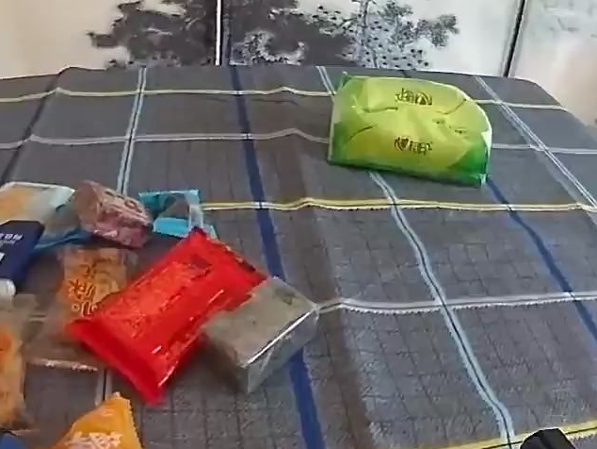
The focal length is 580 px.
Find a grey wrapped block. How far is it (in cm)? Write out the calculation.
Pixel: (266, 337)
Endpoints: (240, 304), (288, 360)
Size in the image = √((288 - 240)² + (360 - 304)²) = 74 px
Real size ≈ 4.1 cm
Depth = focal length × real size / size in the image = 580 × 4.1 / 74 = 32.1 cm
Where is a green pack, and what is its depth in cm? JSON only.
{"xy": [410, 133], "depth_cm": 48.6}
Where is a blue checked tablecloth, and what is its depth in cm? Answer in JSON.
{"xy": [454, 396], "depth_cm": 32.0}
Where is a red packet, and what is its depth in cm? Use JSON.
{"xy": [173, 307], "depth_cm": 32.7}
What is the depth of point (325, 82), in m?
0.705
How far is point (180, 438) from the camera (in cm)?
28.2
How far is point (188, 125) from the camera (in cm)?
56.9
